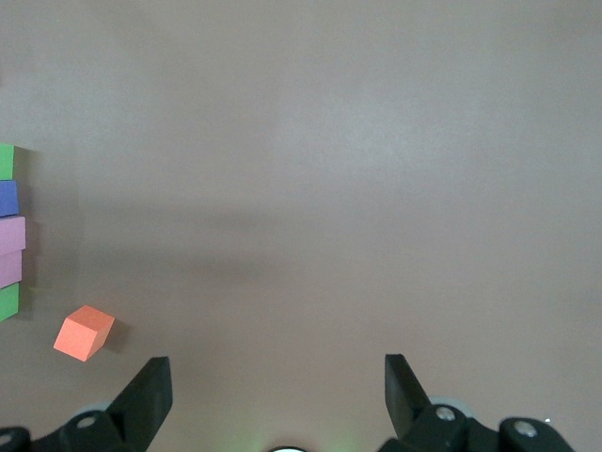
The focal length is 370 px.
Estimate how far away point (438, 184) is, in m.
0.628
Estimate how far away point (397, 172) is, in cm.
62.7
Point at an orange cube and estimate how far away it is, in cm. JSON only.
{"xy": [84, 332], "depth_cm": 63.0}
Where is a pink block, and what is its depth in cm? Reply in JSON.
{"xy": [11, 235], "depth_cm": 62.9}
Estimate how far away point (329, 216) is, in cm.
64.3
